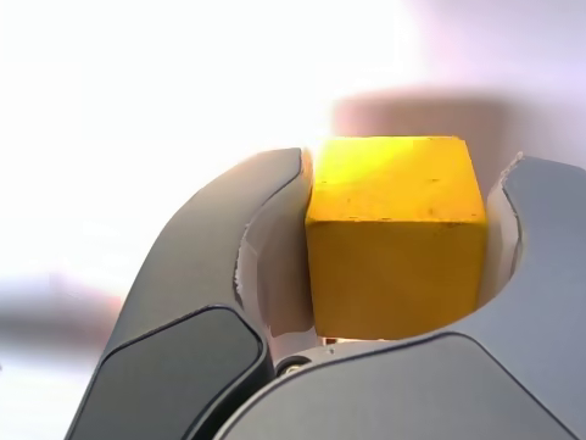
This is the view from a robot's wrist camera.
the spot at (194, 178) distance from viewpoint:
0.237m
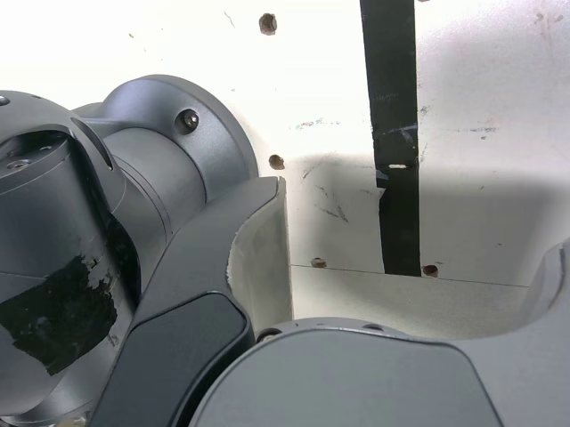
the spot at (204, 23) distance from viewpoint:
0.164m
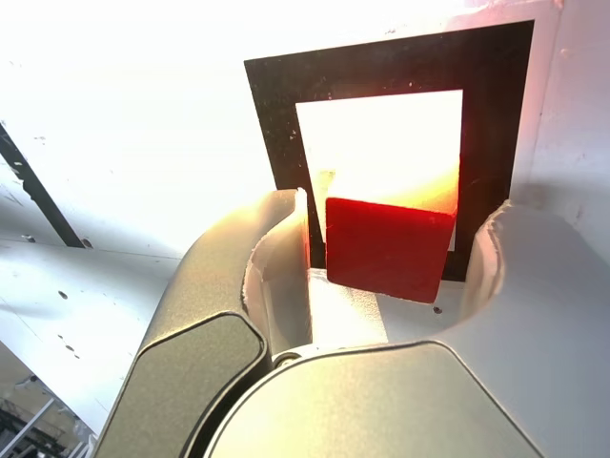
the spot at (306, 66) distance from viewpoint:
0.137m
